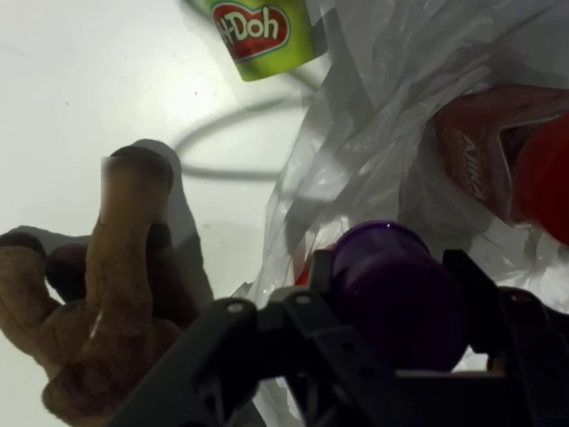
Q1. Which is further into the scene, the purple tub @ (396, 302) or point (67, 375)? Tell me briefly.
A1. Of the purple tub @ (396, 302) and point (67, 375), the more distant from the viewpoint is point (67, 375).

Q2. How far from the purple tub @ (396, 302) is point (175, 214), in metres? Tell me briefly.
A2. The Euclidean distance from point (175, 214) to the purple tub @ (396, 302) measures 0.151 metres.

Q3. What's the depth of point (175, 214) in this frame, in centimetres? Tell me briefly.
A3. The distance between the lens and point (175, 214) is 24.9 centimetres.

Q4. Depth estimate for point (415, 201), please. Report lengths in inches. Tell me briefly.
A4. Point (415, 201) sits 9.4 inches from the camera.

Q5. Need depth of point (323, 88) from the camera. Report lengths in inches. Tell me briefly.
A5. In this image, the depth of point (323, 88) is roughly 7.6 inches.

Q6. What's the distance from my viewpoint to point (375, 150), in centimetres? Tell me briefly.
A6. In camera coordinates, point (375, 150) has a depth of 17.5 centimetres.

